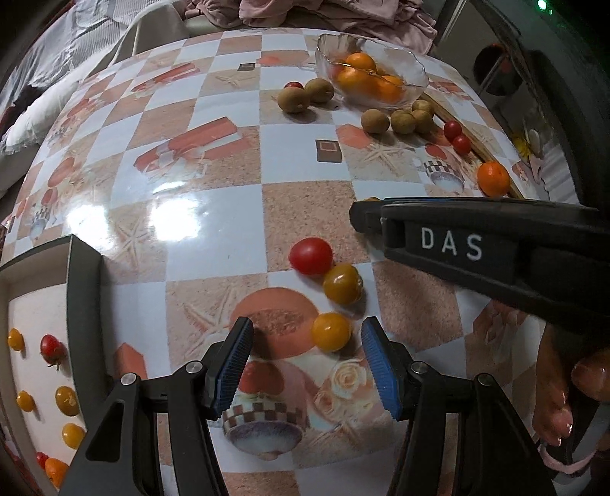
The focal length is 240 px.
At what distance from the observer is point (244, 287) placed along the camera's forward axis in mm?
134

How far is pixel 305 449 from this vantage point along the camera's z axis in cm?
10.8

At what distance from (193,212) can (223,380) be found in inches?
4.57

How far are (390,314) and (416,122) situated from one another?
18.1 centimetres

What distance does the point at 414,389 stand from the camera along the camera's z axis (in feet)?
0.210

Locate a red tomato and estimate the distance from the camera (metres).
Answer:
(310, 255), 0.127 metres

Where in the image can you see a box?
[81, 305]

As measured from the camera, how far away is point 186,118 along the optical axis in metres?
0.171

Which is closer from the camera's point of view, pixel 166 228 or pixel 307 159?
pixel 166 228

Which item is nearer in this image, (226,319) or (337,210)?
(226,319)

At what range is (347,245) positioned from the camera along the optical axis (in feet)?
0.491

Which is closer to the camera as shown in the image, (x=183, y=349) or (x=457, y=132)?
(x=183, y=349)

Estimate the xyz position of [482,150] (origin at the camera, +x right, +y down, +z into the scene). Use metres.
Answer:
(0.204, -0.129, 0.196)

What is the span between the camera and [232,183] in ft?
0.505

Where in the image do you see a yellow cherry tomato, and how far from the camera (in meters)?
(330, 331), 0.117 meters

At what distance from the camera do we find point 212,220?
0.144 metres

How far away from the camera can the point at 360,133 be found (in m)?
0.185

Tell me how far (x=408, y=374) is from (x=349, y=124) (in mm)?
200

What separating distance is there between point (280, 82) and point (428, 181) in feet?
0.605

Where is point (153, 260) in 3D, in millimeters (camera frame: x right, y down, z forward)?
(-101, 0, 131)
